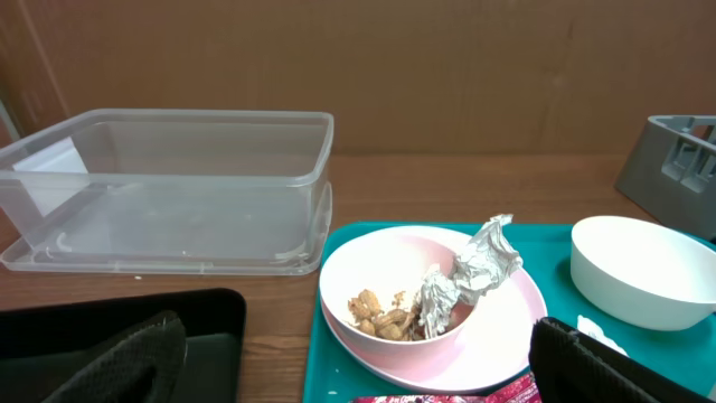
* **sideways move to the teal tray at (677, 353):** 25 centimetres right.
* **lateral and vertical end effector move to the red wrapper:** 11 centimetres right; 14 centimetres down.
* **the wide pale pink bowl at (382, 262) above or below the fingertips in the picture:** Above.
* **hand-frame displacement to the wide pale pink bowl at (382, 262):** 2 centimetres right; 12 centimetres down; 20 centimetres forward.
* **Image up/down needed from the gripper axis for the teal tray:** Down.
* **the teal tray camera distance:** 28 centimetres.
